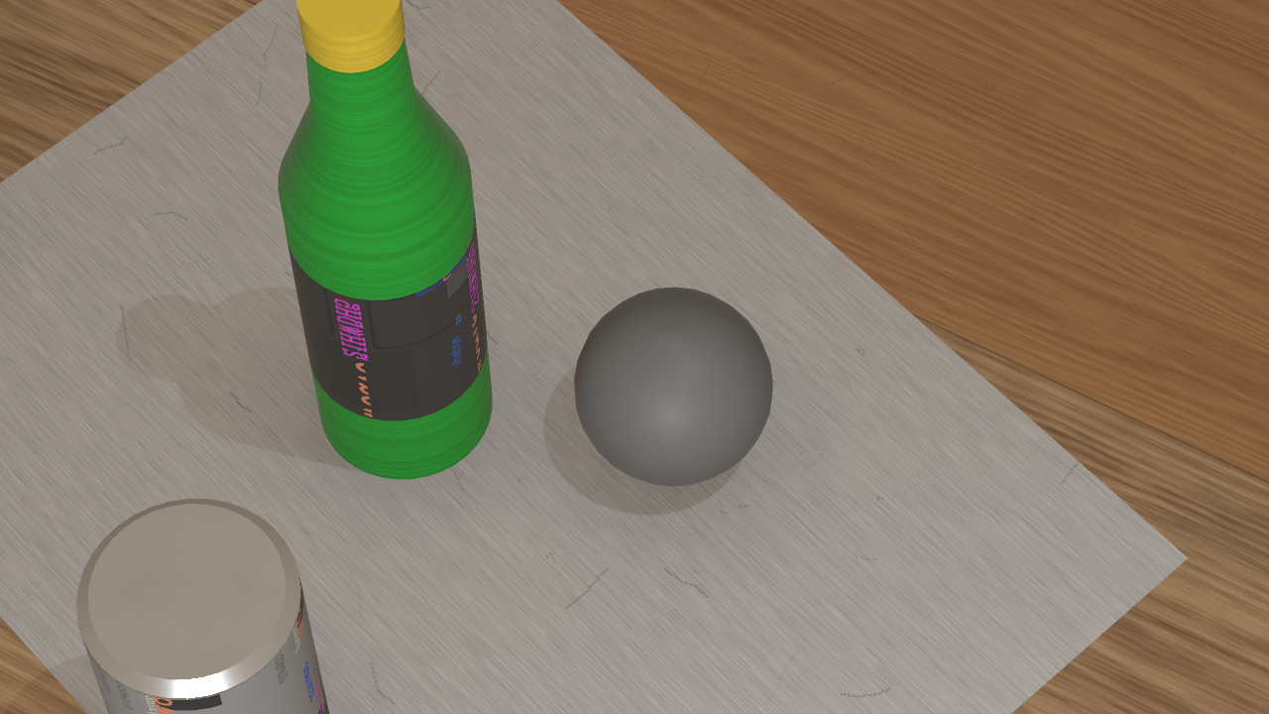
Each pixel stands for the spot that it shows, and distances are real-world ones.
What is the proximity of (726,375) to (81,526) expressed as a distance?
0.227m

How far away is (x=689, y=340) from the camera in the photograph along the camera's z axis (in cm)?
106.4

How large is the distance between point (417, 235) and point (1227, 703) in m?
0.309

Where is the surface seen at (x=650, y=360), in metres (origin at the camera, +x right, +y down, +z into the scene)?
(0.005, 0.001, 1.062)

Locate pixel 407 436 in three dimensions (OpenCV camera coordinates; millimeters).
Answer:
(-76, 27, 1090)

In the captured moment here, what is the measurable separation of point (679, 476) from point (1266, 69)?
1362mm

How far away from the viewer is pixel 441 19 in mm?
1216

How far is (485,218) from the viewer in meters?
1.170

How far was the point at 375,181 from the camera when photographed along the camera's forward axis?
978mm

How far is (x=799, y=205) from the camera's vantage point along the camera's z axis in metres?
2.288

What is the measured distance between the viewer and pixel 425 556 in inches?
43.26

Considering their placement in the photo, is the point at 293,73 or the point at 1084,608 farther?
the point at 293,73

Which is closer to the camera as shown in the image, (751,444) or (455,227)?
(455,227)

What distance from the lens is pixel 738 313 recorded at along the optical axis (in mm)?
1086

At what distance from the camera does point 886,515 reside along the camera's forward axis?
3.626 feet

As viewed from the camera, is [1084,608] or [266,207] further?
[266,207]

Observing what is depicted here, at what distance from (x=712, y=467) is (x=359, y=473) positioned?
0.126 meters

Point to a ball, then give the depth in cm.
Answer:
[673,387], 106.0 cm
